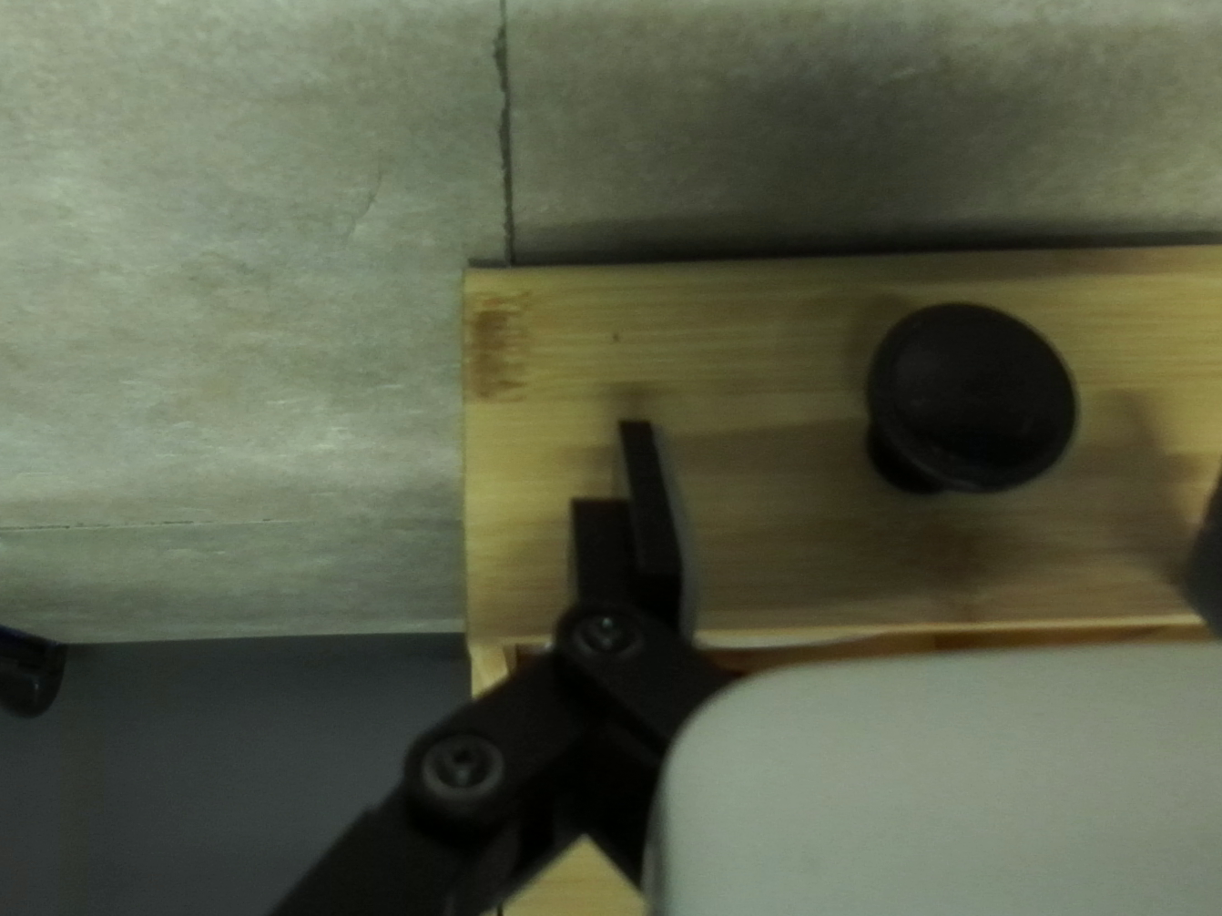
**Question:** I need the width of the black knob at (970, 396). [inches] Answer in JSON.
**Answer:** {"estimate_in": 1.3}

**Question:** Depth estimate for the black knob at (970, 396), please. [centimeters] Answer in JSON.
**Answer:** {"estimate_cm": 15.8}

